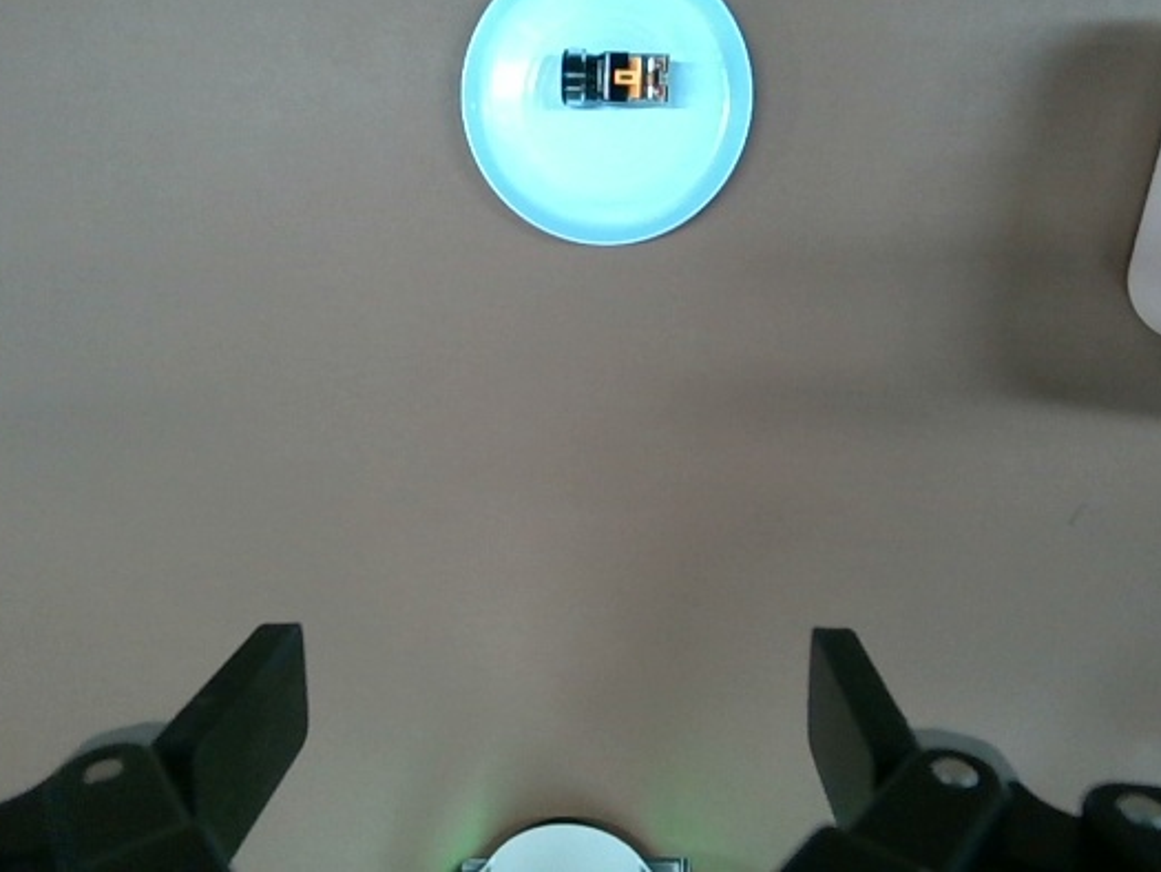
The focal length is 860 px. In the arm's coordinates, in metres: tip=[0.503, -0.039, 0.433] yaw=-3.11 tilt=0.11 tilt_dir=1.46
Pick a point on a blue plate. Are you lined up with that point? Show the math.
Blue plate: pixel (600, 175)
Where the gripper would land: (605, 314)
Offset right in the image: about -0.001 m
Offset up in the image: about 0.095 m
Image right, in the arm's axes = (cos(yaw), sin(yaw)) = (cos(-3.11), sin(-3.11)) = (-1.000, -0.032)
Image up, in the arm's axes = (-sin(yaw), cos(yaw)) = (0.032, -1.000)
Move = offset right * image right + offset up * image up = -0.001 * (-1.000, -0.032) + 0.095 * (0.032, -1.000) = (0.004, -0.095) m
Target = tip + move = (0.503, -0.039) + (0.004, -0.095) = (0.507, -0.134) m
Length of the move = sqrt(0.004^2 + (-0.095)^2) = 0.095 m
Lined up (within 0.02 m)? 0.095 >= 0.02, so no
